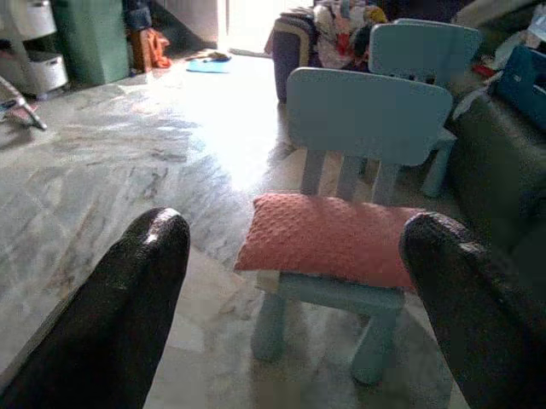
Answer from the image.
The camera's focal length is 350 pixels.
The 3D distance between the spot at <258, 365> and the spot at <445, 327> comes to 36.2 inches.
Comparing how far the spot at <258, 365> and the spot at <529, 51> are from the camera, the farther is the spot at <529, 51>.
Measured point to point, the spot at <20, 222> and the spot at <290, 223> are 42.7 inches apart.
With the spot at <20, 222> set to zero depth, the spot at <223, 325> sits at -11.1 inches.
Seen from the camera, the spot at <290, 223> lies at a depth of 30.9 inches.
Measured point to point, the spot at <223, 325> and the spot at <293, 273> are 14.4 inches apart.
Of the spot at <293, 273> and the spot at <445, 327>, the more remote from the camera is the spot at <293, 273>.
